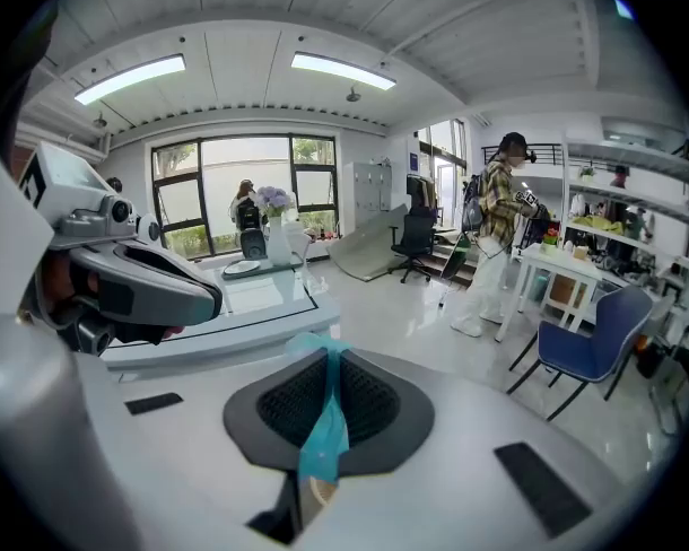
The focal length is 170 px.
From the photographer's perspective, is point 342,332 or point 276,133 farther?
point 276,133

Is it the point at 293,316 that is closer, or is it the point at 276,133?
the point at 293,316

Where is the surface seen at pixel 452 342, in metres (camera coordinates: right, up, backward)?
(0.891, -0.559, -1.248)

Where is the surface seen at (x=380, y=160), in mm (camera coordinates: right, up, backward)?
(724, 2252, -2949)

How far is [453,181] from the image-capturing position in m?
5.101

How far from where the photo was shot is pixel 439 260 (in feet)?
8.859

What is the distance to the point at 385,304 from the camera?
1871 mm

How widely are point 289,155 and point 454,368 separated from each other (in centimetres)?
387.2

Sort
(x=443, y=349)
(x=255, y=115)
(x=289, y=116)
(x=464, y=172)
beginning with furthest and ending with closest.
(x=464, y=172) > (x=289, y=116) > (x=255, y=115) > (x=443, y=349)

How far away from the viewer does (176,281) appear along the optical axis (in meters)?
0.078

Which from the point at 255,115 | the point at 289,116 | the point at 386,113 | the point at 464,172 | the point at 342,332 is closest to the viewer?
the point at 342,332

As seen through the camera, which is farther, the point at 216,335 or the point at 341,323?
the point at 341,323

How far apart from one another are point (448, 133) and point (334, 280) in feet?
21.426

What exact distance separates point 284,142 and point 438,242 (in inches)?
145.09

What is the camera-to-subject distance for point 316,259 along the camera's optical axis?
3410 millimetres

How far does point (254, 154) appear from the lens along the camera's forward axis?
8.152 feet

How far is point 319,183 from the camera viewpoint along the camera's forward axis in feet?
10.656

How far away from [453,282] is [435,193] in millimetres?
2863

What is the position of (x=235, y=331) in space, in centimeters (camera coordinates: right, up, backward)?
(-22.9, -12.1, -31.7)

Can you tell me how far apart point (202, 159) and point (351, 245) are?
3131 millimetres

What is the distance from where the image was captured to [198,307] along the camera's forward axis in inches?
3.35

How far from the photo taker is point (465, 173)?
17.028 feet

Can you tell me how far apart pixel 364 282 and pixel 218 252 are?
106.79 inches
